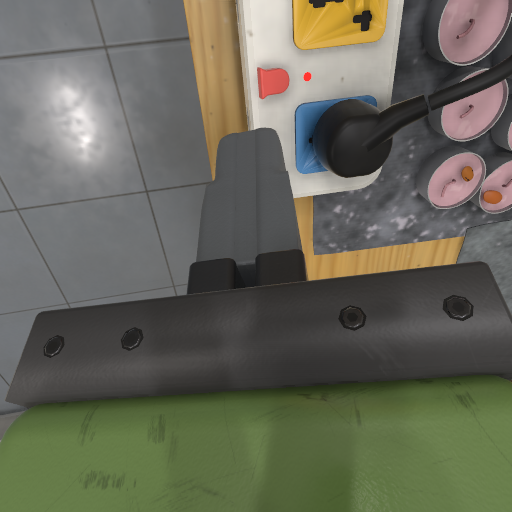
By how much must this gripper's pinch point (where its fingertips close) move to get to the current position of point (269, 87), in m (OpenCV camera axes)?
(0.005, -0.046, 0.029)

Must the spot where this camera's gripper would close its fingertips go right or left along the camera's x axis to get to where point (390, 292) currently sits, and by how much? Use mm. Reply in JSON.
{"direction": "right", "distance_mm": 24}

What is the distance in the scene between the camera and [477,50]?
0.180 meters

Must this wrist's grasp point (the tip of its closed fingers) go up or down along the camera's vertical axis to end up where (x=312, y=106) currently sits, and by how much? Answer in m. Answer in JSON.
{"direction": "up", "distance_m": 0.041}

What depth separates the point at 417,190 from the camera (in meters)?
0.239

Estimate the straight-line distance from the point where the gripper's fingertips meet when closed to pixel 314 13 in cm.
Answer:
7.7

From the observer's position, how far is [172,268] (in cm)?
114.9

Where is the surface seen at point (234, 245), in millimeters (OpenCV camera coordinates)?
(-5, -3, 87)

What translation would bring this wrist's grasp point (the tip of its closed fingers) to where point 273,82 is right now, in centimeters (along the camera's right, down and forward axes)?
(0.7, -4.8, 2.8)

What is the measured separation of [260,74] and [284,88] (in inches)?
0.51

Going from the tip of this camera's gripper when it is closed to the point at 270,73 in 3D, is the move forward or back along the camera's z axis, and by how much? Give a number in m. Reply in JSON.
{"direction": "forward", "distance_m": 0.026}

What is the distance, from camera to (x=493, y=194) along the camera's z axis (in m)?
0.230

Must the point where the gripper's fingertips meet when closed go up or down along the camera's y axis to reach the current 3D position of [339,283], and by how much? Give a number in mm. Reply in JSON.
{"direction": "down", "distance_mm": 36}

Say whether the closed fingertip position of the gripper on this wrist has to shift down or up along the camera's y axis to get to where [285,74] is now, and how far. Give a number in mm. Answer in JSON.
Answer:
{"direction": "up", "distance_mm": 51}

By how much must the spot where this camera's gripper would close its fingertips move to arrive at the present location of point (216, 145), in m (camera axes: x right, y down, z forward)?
(-0.024, -0.034, 0.073)

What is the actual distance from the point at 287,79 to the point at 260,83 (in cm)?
1.3

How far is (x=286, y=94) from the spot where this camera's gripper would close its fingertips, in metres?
0.060

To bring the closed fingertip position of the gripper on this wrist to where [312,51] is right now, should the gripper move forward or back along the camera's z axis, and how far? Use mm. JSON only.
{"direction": "forward", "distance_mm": 27}

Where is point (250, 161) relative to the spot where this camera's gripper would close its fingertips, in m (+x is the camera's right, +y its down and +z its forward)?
(-0.002, 0.002, -0.025)
